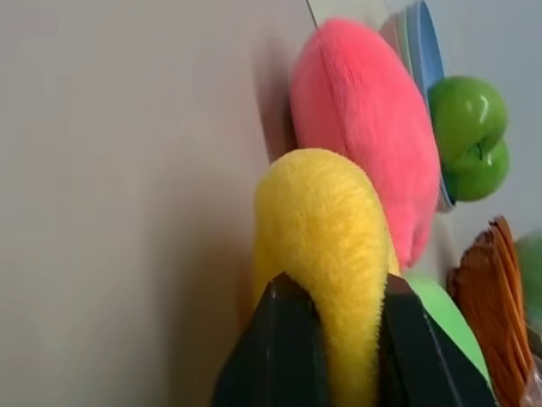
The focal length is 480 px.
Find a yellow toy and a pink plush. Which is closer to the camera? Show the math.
Yellow toy: pixel (320, 221), depth ≈ 7.8 cm
Pink plush: pixel (357, 107), depth ≈ 15.8 cm
Compare the depths: 7.8 < 15.8
Answer: yellow toy
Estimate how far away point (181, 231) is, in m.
0.103
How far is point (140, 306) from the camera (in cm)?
8.7
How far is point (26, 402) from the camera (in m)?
0.066
